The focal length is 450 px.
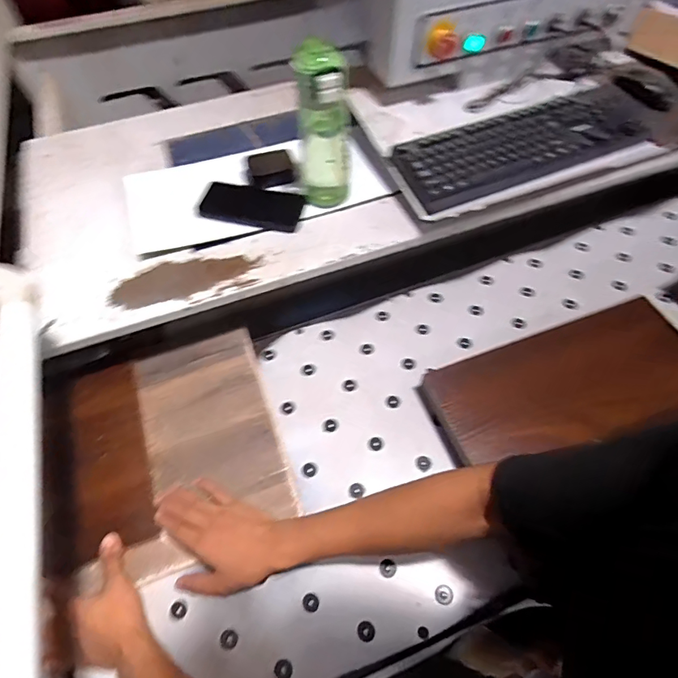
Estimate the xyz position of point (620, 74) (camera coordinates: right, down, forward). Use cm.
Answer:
(46.9, -44.0, 74.5)

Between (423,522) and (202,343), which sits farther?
(202,343)

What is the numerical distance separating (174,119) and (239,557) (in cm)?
79.3

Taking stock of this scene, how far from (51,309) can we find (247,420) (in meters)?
0.315

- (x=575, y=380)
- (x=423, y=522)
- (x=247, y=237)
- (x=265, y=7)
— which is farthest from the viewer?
(x=265, y=7)

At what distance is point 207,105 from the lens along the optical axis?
88.2cm

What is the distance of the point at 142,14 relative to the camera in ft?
3.375

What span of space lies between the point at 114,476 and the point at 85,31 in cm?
102.1

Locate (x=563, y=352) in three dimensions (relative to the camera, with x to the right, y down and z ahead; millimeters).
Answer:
(318, 20, 633)

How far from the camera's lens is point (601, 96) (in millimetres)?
741

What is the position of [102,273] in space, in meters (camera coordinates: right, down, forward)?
(-0.347, -0.096, 0.656)

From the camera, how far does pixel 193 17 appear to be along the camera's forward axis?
1076 millimetres

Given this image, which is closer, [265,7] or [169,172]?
[169,172]

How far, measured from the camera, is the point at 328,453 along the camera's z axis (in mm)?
640

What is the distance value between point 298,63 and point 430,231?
0.294m

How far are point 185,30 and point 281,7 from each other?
0.922 feet

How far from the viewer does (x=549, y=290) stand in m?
0.766

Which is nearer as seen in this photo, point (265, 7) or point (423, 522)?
point (423, 522)

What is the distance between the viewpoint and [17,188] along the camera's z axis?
2.680ft

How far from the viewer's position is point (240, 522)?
0.548 meters

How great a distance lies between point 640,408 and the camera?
0.591 m

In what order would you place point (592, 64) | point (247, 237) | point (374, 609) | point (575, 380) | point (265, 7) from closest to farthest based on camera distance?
1. point (374, 609)
2. point (575, 380)
3. point (247, 237)
4. point (592, 64)
5. point (265, 7)

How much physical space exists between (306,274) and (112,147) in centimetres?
50.8
